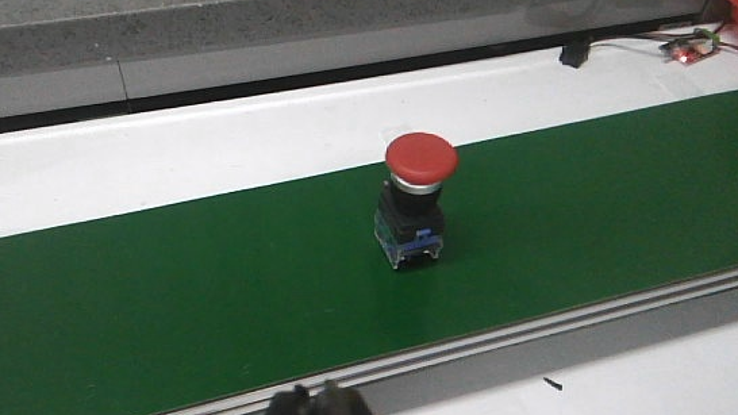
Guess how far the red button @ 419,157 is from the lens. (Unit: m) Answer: 0.334 meters, roughly.
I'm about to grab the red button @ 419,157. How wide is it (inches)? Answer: Close to 1.4 inches.
